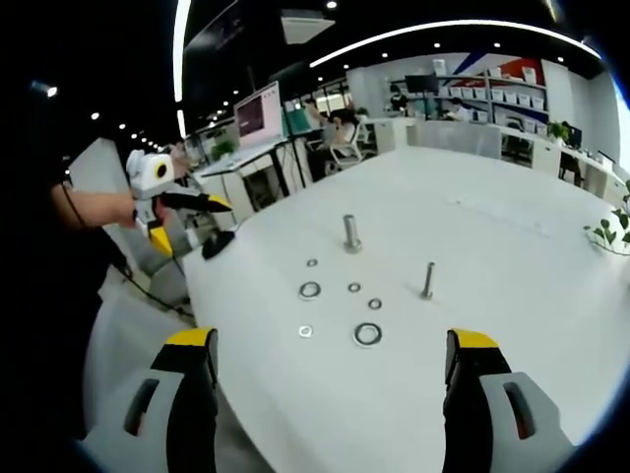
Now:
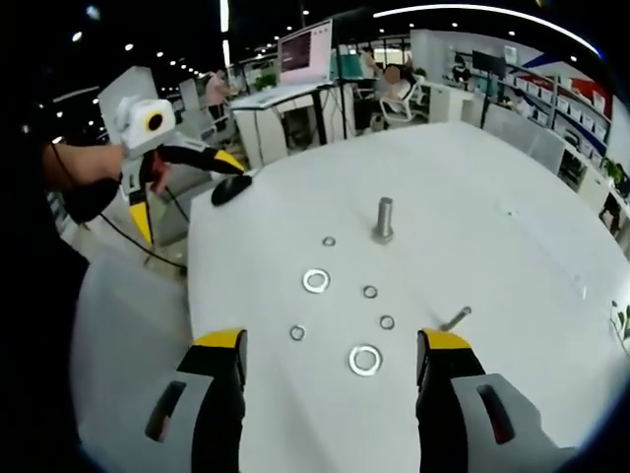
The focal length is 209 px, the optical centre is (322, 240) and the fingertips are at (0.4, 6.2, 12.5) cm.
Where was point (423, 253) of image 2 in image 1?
[390, 250]
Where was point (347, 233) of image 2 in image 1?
[325, 252]
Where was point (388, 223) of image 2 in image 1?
[355, 235]
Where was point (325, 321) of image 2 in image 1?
[325, 317]
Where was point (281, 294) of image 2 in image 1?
[283, 307]
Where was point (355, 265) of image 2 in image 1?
[338, 272]
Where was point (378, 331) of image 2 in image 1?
[369, 312]
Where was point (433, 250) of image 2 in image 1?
[398, 246]
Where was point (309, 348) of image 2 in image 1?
[318, 340]
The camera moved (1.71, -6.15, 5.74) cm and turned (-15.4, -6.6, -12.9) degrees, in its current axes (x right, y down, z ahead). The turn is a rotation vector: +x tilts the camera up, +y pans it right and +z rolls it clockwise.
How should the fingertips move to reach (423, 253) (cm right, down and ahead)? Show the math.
In image 1: (390, 250)
Lens distortion: small
With the camera's turn undone = (390, 250) rotated by (15.4, 6.6, 12.9) degrees = (421, 212)
Disparity in y = 212 - 253 = -41 px
Pixels from centre = 212 - 240 = -28 px
Depth = (focal length · move down - pixels from centre · move ahead) / disparity = (209 · (-6.15) - (-28) · 5.74) / (-41) = (-1285.35 - (-160.72)) / (-41) = -1124.63 / (-41) = 27.4 cm
Right of the camera ≈ 14.4 cm
Down from the camera ≈ 1.8 cm
Offset = (right, down, depth) - fingertips = (14.4, 1.8, 27.4) - (0.4, 6.2, 12.5) = (14.0, -4.4, 14.9) cm
Between the fingers? no
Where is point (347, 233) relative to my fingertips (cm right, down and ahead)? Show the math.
In image 1: (325, 252)
Lens distortion: small
With the camera's turn undone = (325, 252) rotated by (15.4, 6.6, 12.9) degrees = (353, 199)
Disparity in y = 199 - 233 = -34 px
Pixels from centre = 199 - 240 = -41 px
Depth = (focal length · move down - pixels from centre · move ahead) / disparity = (209 · (-6.15) - (-41) · 5.74) / (-34) = (-1285.35 - (-235.34)) / (-34) = -1050.01 / (-34) = 30.9 cm
Right of the camera ≈ 3.8 cm
Down from the camera ≈ -1.2 cm
Offset = (right, down, depth) - fingertips = (3.8, -1.2, 30.9) - (0.4, 6.2, 12.5) = (3.4, -7.4, 18.4) cm
Between the fingers? no
